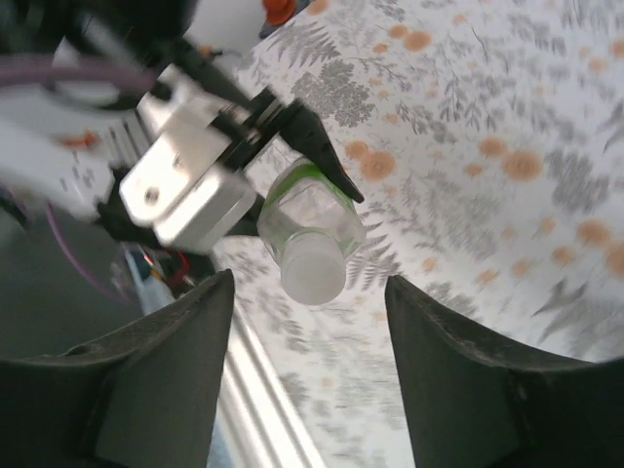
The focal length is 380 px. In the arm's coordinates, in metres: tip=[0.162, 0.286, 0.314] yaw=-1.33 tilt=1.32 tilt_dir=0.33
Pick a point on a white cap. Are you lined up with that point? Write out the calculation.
White cap: pixel (313, 258)
Going straight down, the gripper lands at: (408, 365)
Error right in the picture ≈ -0.006 m
Error up in the picture ≈ 0.020 m
Picture right, in the arm's axes = (cos(yaw), sin(yaw)) = (cos(-1.33), sin(-1.33)) = (0.238, -0.971)
Picture up, in the arm's axes = (-sin(yaw), cos(yaw)) = (0.971, 0.238)
Move = error right × picture right + error up × picture up = -0.006 × (0.238, -0.971) + 0.020 × (0.971, 0.238) = (0.018, 0.011) m
Target = tip + move = (0.162, 0.286) + (0.018, 0.011) = (0.180, 0.297) m
Length of the move = √(0.018² + 0.011²) = 0.021 m
Lined up (within 0.02 m)? 0.021 ≥ 0.02, so no
